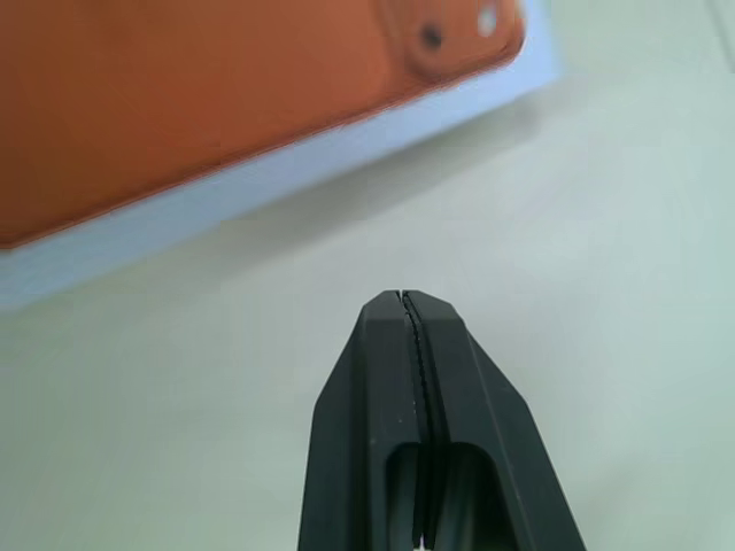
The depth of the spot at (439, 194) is 0.15 m.
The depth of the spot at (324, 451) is 0.06 m.
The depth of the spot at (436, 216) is 0.15 m.
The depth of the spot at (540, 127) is 0.17 m.
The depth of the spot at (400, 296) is 0.09 m.
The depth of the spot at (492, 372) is 0.07 m.
